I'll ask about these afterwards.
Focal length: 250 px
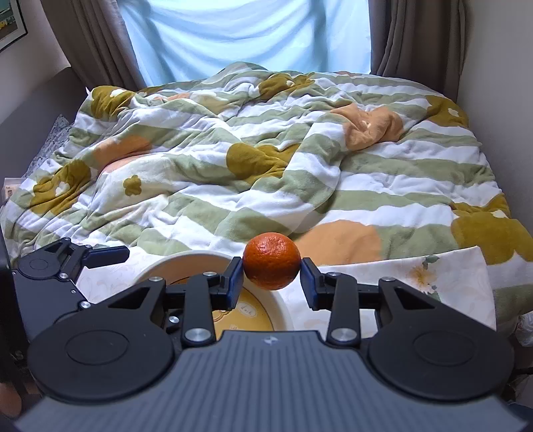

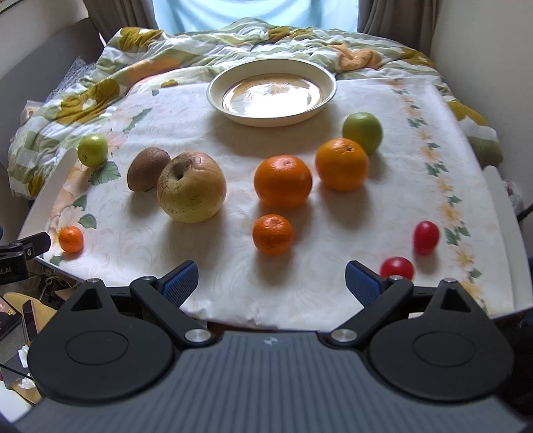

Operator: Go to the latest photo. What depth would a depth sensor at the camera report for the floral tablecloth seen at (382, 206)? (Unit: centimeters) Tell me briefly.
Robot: Roughly 25.0 centimetres.
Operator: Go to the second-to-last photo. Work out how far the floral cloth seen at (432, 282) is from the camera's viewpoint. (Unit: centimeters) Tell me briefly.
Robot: Approximately 22.0 centimetres.
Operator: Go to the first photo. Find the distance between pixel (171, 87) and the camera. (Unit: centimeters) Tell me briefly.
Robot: Roughly 107.4 centimetres.
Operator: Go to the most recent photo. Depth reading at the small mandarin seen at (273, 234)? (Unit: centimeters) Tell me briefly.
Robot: Maybe 21.1 centimetres.
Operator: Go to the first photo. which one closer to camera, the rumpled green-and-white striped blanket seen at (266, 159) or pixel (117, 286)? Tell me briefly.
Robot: It's pixel (117, 286).
